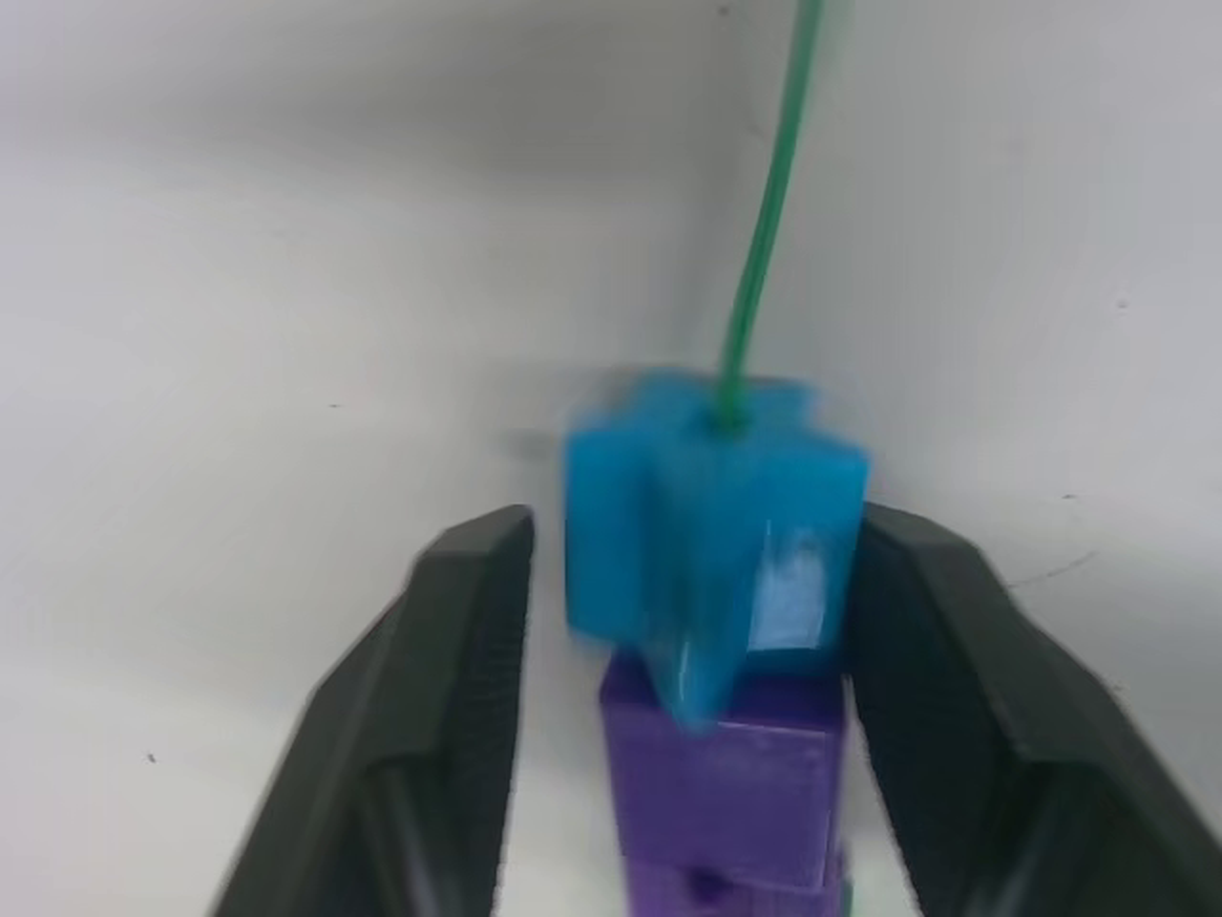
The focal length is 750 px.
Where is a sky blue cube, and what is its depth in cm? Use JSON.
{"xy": [709, 524], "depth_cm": 7.5}
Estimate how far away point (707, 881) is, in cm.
9.6
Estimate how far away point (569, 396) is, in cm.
10.1
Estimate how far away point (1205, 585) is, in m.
0.089
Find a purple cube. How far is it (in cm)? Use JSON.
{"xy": [726, 774], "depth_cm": 8.6}
